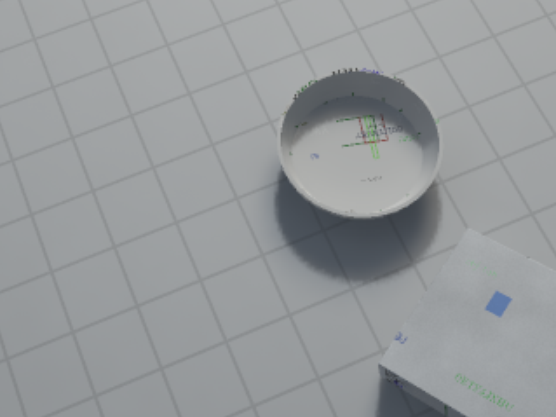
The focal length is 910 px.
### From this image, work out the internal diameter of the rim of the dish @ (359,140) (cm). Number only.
7

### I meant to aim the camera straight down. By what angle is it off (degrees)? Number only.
22

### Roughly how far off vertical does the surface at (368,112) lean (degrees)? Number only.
90

